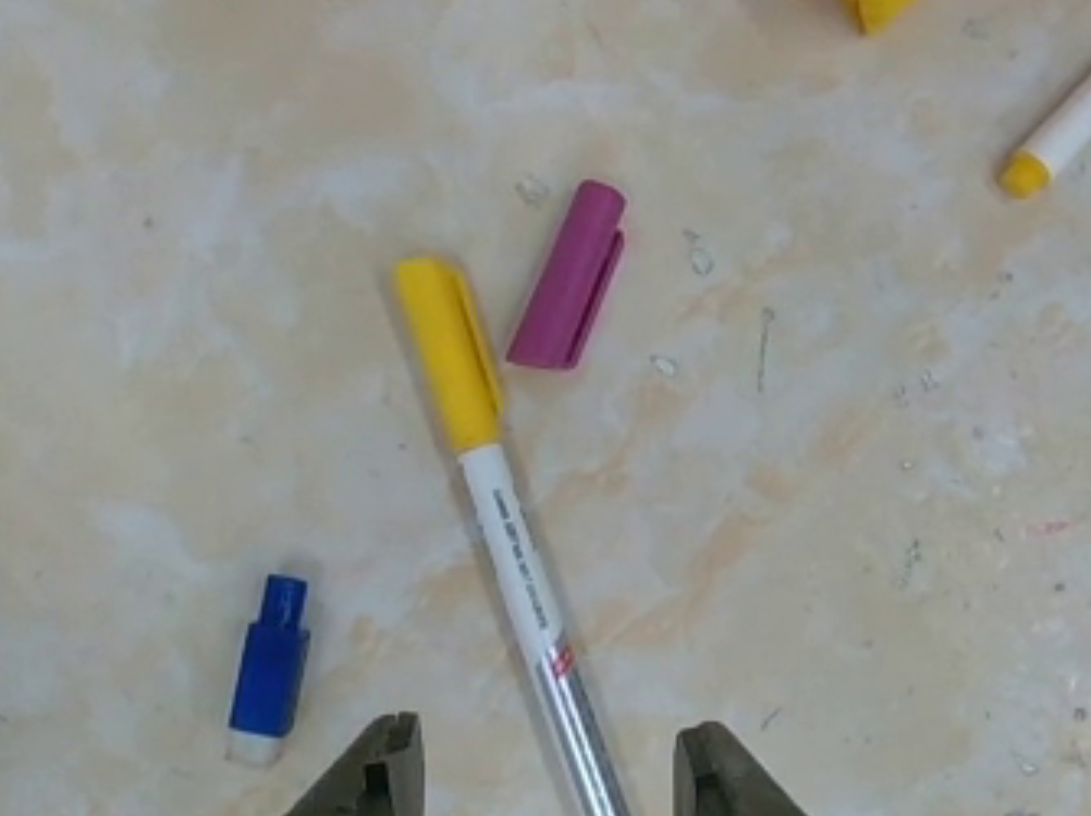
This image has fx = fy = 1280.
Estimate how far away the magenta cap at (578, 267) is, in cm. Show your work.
True size ≈ 4.0 cm
Opposite edges: (539, 366), (611, 188)
Size in the image = √((611 − 539)² + (366 − 188)²) = 192 px
Depth = focal length × true size ÷ size in the image = 1280 × 4.0 ÷ 192 = 26.7 cm
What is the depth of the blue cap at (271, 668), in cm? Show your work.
True size ≈ 3.3 cm
Opposite edges: (258, 737), (289, 580)
Size in the image = √((289 − 258)² + (737 − 580)²) = 160 px
Depth = focal length × true size ÷ size in the image = 1280 × 3.3 ÷ 160 = 26.4 cm
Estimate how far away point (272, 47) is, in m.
0.274
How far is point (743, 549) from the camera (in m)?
0.279
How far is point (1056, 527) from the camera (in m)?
0.281
